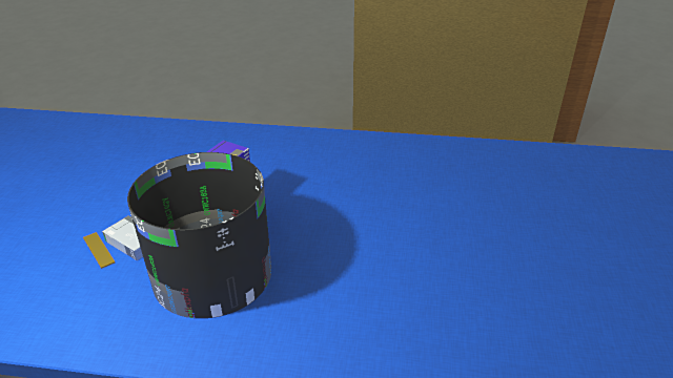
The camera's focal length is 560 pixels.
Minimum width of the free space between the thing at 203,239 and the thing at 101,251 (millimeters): 68 millimetres
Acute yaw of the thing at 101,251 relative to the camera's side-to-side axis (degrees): 53°
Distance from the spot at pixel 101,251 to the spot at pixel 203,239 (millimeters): 281 millimetres
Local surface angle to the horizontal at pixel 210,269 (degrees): 90°
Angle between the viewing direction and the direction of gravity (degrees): 54°
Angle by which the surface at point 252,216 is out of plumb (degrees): 0°
